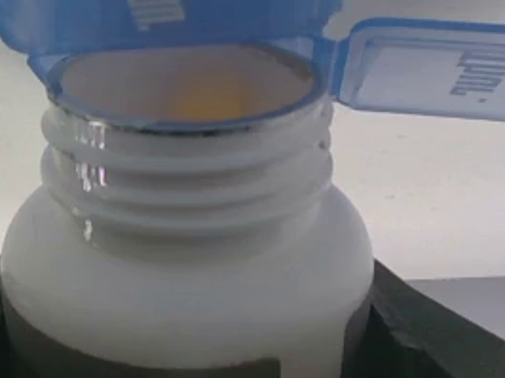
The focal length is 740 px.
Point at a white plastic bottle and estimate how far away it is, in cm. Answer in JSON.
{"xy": [188, 266], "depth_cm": 8.4}
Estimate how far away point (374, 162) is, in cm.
22.6
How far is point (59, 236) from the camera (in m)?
0.090
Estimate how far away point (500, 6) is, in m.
0.131
